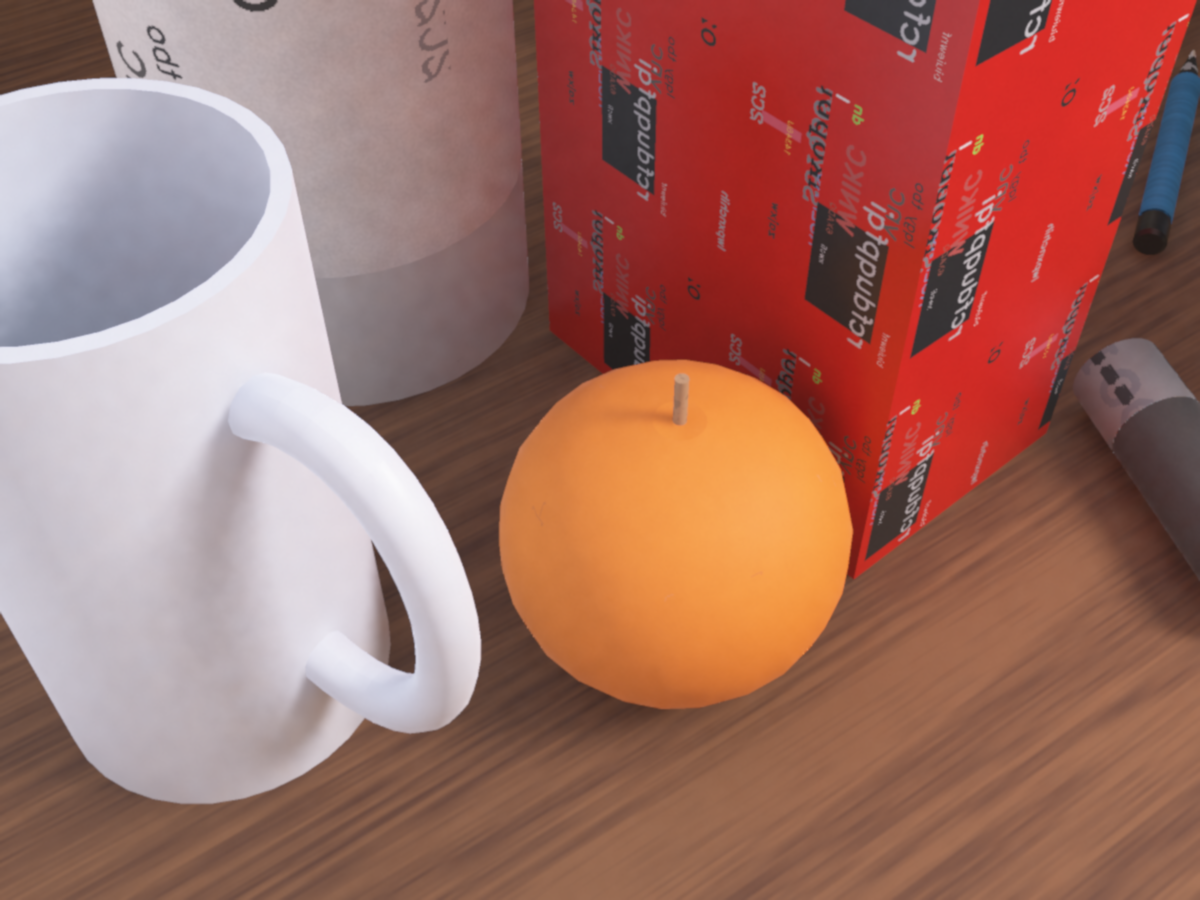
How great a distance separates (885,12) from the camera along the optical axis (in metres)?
0.200

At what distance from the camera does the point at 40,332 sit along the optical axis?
234 millimetres

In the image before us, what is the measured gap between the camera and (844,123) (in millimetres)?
219

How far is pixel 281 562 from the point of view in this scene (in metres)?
0.215

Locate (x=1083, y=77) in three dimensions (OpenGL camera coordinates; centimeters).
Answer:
(8.0, 6.2, -22.0)

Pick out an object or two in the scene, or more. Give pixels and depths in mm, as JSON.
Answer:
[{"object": "battery", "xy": [1149, 432], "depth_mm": 289}]

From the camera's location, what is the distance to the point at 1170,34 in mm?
233

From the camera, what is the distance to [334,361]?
310mm

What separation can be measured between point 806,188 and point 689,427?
0.047m

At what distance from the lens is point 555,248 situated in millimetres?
315

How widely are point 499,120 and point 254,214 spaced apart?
0.091 metres

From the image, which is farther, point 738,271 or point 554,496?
point 738,271

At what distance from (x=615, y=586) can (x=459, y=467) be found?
0.092 metres

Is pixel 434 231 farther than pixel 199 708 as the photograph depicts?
Yes

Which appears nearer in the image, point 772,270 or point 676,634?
point 676,634

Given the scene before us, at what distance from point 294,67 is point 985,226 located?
0.132 m

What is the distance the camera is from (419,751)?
0.257 meters

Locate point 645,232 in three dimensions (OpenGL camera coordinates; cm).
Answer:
(1.0, 4.6, -28.1)
